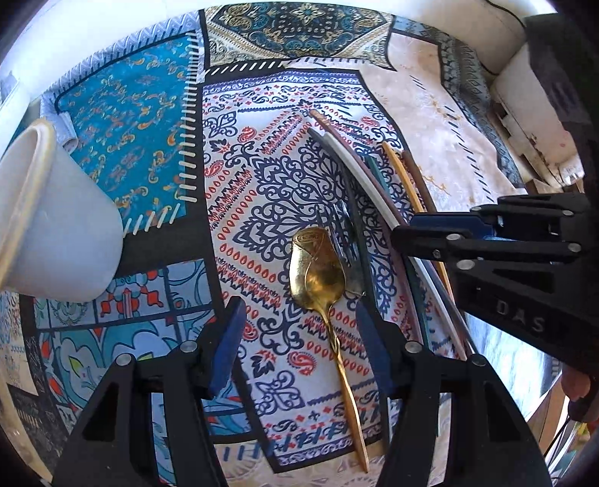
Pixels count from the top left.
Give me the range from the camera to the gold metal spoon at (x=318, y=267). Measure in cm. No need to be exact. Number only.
13
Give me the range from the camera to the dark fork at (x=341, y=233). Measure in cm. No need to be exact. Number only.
15
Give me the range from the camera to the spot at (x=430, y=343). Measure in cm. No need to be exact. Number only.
14
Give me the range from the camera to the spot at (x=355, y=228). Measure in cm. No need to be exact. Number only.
15
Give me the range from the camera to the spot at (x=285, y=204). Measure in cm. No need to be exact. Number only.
15
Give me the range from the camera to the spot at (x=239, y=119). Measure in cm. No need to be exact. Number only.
17
